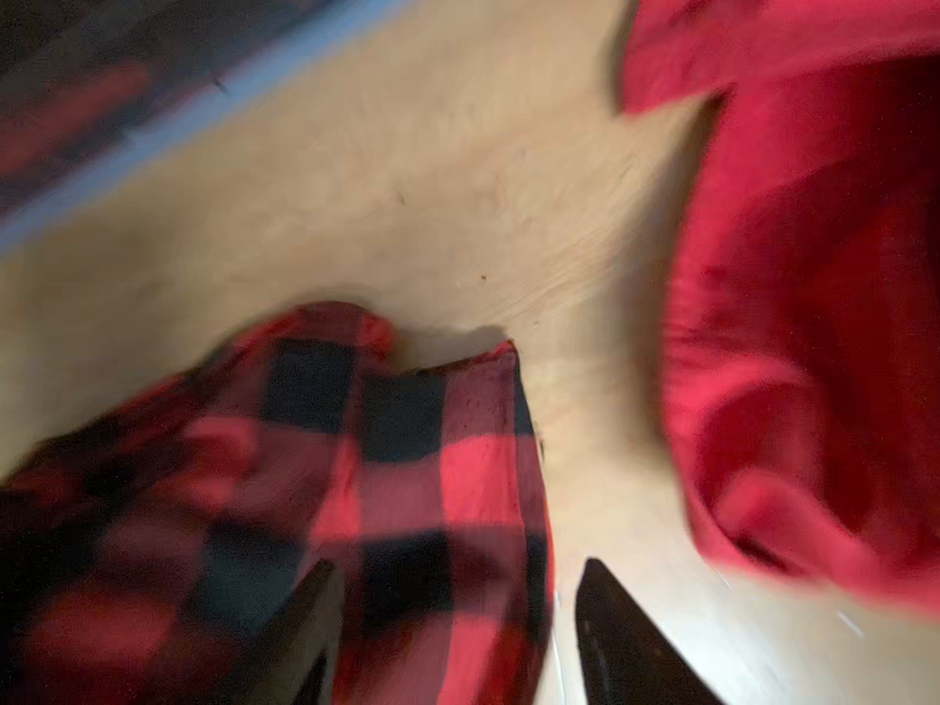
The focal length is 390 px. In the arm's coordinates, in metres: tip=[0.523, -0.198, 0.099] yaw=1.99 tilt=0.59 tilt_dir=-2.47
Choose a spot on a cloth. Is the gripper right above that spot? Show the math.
Cloth: pixel (411, 476)
Going straight down, the gripper lands at: (469, 506)
Error right in the image ~ -0.024 m
Error up in the image ~ 0.011 m
Image right, in the arm's axes = (cos(yaw), sin(yaw)) = (cos(1.99), sin(1.99)) = (-0.407, 0.913)
Image up, in the arm's axes = (-sin(yaw), cos(yaw)) = (-0.913, -0.407)
Move = error right * image right + error up * image up = -0.024 * (-0.407, 0.913) + 0.011 * (-0.913, -0.407) = (0.000, -0.026) m
Goal = tip + move = (0.523, -0.198) + (0.000, -0.026) = (0.523, -0.224) m
Distance to move = sqrt(0.000**2 + (-0.026)**2) = 0.026 m
Lined up (within 0.02 m)? 0.026 >= 0.02, so no
